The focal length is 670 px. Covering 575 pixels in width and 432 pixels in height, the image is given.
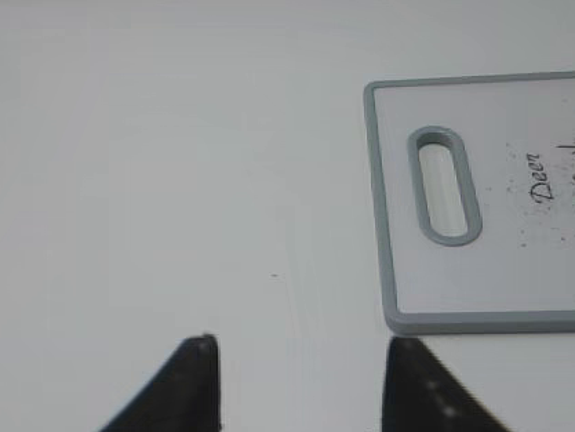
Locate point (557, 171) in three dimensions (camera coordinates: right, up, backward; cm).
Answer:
(18.4, 3.0, -46.3)

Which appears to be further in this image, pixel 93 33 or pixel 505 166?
pixel 93 33

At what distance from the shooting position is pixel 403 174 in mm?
473

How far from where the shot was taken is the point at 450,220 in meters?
0.445

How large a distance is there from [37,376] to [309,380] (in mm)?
156

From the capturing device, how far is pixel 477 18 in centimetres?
59.8

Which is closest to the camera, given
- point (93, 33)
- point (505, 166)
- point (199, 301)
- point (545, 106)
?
point (199, 301)

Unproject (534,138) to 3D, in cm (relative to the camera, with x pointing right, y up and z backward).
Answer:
(17.7, 5.5, -48.7)

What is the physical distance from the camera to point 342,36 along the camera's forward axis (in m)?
0.595

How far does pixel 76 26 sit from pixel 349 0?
256mm

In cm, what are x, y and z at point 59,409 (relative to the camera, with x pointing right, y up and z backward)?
(-12.6, -10.7, -37.9)

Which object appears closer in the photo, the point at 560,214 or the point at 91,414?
the point at 91,414

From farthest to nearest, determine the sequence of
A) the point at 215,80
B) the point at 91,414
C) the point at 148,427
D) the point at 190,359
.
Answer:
the point at 215,80 > the point at 91,414 > the point at 190,359 > the point at 148,427

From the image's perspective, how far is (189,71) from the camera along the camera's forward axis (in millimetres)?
577

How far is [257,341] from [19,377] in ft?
0.451

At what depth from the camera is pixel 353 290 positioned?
0.416m

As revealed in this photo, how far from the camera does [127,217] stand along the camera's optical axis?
47.0 cm

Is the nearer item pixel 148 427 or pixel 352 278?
pixel 148 427

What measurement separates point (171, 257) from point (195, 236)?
0.072 ft

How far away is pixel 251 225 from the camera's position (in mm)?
458

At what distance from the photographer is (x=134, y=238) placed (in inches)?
18.01

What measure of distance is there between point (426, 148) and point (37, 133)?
0.992ft

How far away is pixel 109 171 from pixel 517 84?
32.0cm
